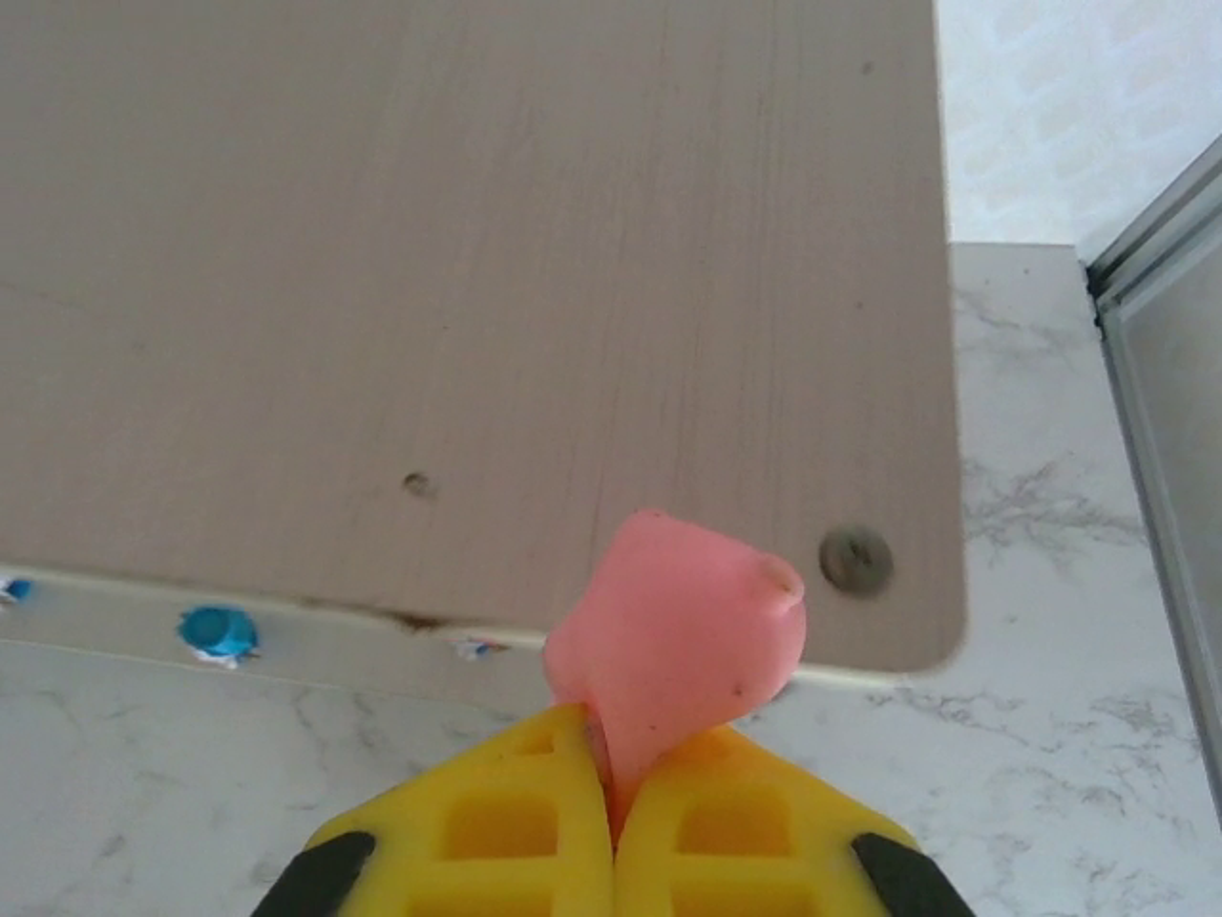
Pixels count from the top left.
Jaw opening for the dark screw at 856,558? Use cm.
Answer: 1.3 centimeters
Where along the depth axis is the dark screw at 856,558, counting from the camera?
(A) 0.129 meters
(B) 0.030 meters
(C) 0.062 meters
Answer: (A) 0.129 meters
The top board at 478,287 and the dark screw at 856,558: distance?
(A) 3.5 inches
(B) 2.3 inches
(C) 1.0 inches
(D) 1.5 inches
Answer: (A) 3.5 inches
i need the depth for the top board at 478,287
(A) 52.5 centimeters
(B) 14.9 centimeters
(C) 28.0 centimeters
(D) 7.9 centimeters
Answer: (B) 14.9 centimeters
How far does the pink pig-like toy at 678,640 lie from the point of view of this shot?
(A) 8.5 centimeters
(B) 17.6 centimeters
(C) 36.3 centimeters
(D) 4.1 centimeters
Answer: (A) 8.5 centimeters
